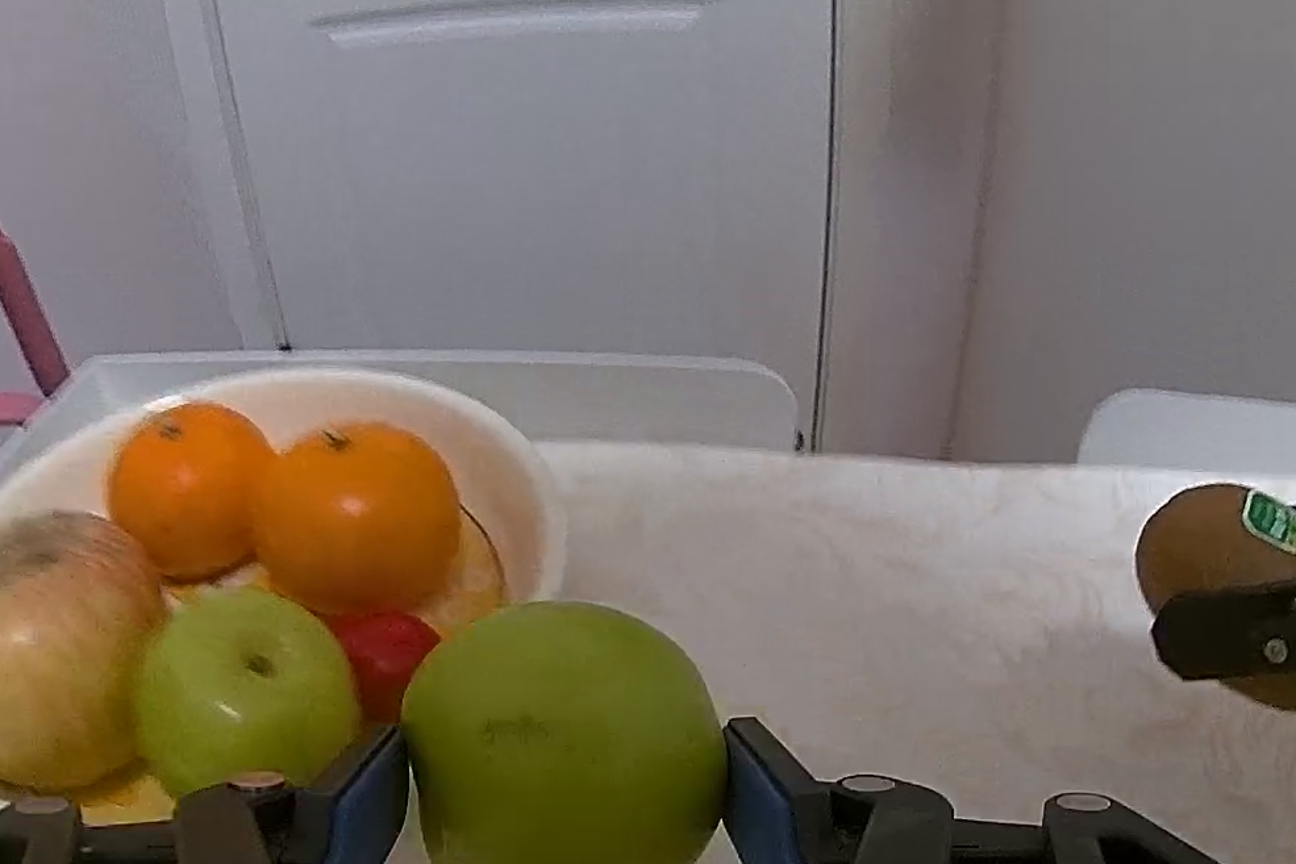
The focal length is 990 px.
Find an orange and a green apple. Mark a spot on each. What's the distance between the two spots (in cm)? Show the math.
Orange: pixel (355, 508), depth ≈ 26.0 cm
Green apple: pixel (567, 751), depth ≈ 12.8 cm
Offset across the image ≈ 6.6 cm
Depth offset = 26.0 - 12.8 = 13.2 cm
Straight-line distance = √(offset across the image² + depth offset²) = √(6.6² + 13.2²) = 14.8 cm
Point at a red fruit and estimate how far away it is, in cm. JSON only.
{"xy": [384, 645], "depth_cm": 24.2}
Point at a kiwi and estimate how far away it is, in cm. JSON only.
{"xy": [1219, 531], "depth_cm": 17.3}
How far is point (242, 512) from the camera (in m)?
0.290
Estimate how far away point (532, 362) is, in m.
0.332
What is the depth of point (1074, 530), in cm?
30.1
